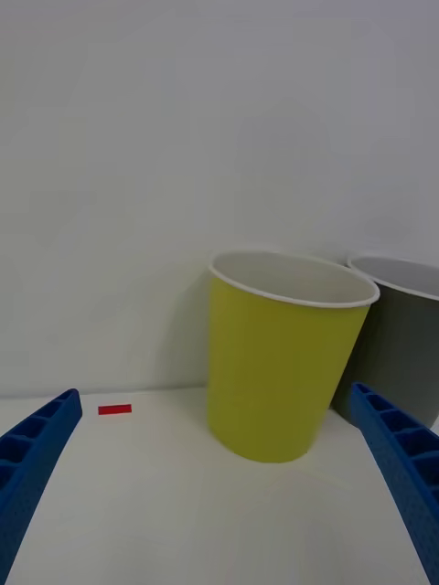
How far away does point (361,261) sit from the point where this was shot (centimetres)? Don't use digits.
Fifty-seven centimetres

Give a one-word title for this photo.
Containers

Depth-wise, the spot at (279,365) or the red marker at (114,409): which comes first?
The spot at (279,365)

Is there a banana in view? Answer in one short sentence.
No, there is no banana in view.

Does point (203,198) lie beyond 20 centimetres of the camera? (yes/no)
Yes

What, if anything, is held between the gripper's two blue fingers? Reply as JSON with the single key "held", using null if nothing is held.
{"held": null}

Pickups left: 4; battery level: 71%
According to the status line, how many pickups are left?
4 pickups

